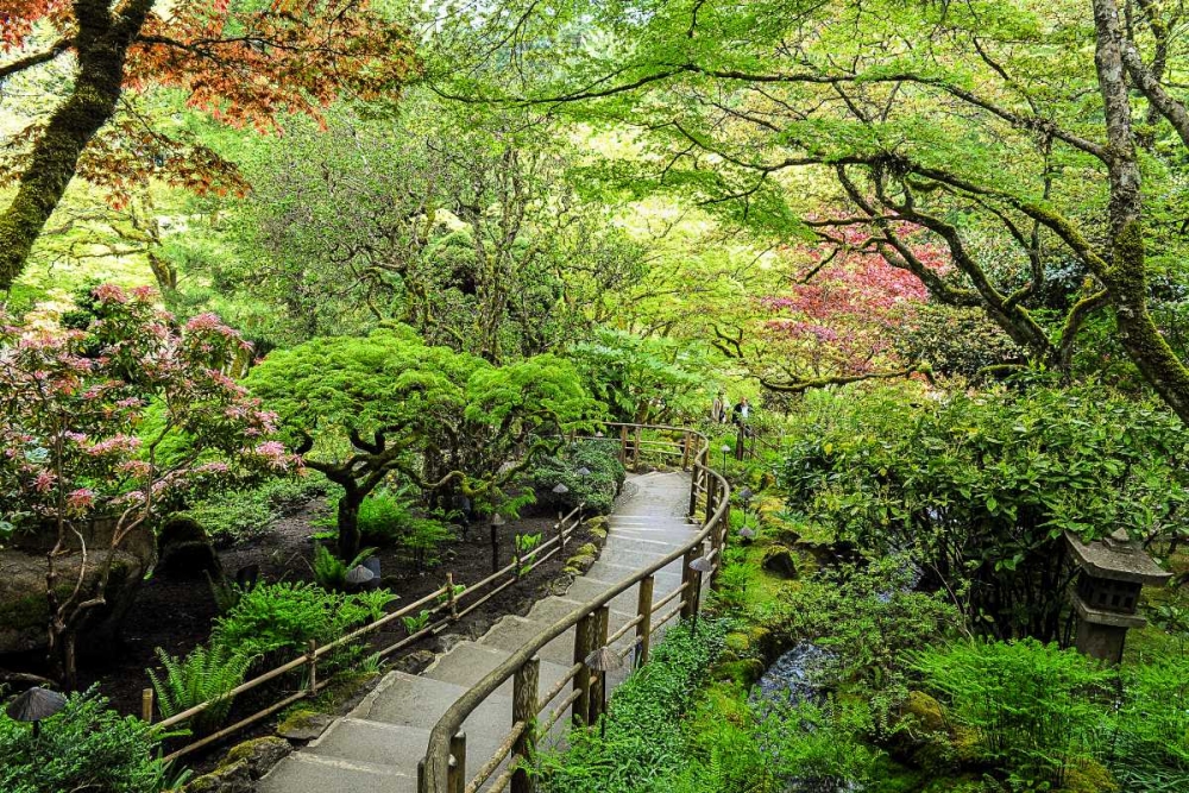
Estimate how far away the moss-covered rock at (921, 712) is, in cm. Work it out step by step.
Endpoints: (905, 700), (946, 726)
True size ~ 34.6 cm
Apparent size = sqrt((946 - 905)**2 + (726 - 700)**2) = 49 px
Focal length ~ 620 px
Distance = focal length * true size / apparent size = 620 * 34.6 / 49 = 437.8 cm
